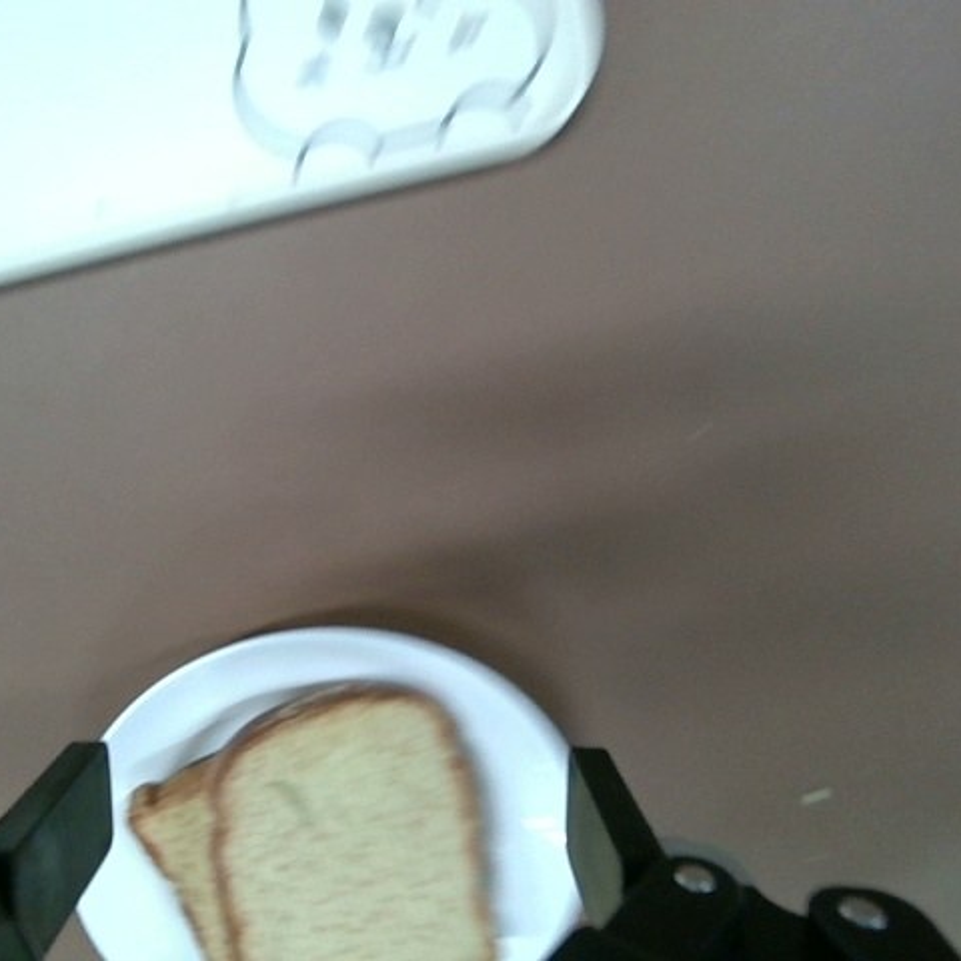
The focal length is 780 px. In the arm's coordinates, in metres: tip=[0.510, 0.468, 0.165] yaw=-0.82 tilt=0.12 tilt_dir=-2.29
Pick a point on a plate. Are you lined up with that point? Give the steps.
Plate: pixel (523, 731)
Where the gripper would land: (362, 532)
Gap right in the image ≈ 0.066 m
Gap up in the image ≈ -0.081 m
Image right, in the arm's axes = (cos(yaw), sin(yaw)) = (cos(-0.82), sin(-0.82)) = (0.682, -0.731)
Image up, in the arm's axes = (-sin(yaw), cos(yaw)) = (0.731, 0.682)
Move = gap right × image right + gap up × image up = 0.066 × (0.682, -0.731) + (-0.081) × (0.731, 0.682) = (-0.014, -0.103) m
Goal = tip + move = (0.510, 0.468) + (-0.014, -0.103) = (0.496, 0.365) m
Length of the move = √((-0.014)² + (-0.103)²) = 0.104 m
Lined up (within 0.02 m)? 0.104 ≥ 0.02, so no
